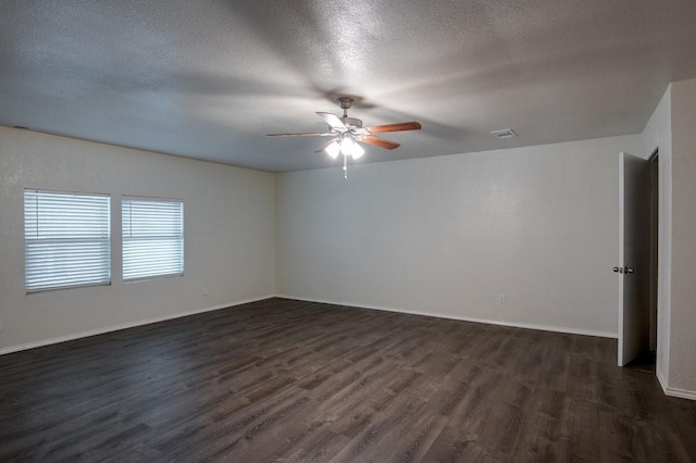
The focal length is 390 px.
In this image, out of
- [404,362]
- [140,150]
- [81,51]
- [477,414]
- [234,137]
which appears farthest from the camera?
[140,150]

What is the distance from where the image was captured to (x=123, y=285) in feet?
16.8

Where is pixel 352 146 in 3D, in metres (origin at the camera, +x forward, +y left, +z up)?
(3.36, -0.04, 0.74)

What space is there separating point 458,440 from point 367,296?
4.08m

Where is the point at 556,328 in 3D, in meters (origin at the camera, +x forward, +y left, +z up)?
(4.89, -2.64, -1.24)

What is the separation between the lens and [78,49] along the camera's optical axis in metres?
2.28

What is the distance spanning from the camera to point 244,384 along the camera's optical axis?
129 inches

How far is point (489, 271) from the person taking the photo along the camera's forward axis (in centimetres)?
535

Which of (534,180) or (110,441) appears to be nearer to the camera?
(110,441)

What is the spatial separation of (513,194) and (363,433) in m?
3.86

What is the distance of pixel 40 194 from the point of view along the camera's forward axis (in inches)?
173

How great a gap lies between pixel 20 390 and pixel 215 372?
4.96 feet

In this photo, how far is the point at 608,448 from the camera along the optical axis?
232 cm

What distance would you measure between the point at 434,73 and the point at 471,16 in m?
0.71

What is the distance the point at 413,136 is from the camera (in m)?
4.46

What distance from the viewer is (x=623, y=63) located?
2520 millimetres

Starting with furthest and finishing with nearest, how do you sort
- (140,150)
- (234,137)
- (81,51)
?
(140,150), (234,137), (81,51)

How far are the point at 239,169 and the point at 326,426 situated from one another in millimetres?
5099

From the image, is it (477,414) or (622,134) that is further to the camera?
(622,134)

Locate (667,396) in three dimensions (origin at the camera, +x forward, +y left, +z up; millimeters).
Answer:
(2980, -2466, -1273)

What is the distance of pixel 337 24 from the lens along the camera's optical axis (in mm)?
2023

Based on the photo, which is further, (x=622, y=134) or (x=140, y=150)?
(x=140, y=150)

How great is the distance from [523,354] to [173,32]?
4109mm
